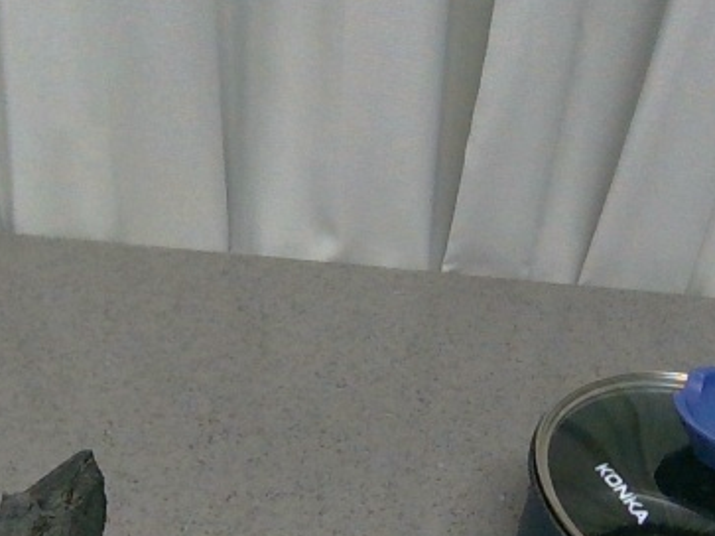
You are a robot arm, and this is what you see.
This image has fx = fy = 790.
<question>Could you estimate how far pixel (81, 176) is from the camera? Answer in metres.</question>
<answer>0.708 metres</answer>
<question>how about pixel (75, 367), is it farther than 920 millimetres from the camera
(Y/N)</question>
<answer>N</answer>
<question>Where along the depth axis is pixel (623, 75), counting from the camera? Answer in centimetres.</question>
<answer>64.2 centimetres</answer>
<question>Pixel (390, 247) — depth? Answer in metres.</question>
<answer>0.714 metres</answer>
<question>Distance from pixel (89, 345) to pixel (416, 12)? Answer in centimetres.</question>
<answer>35.2 centimetres</answer>
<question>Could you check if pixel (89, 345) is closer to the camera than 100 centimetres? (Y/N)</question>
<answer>Y</answer>
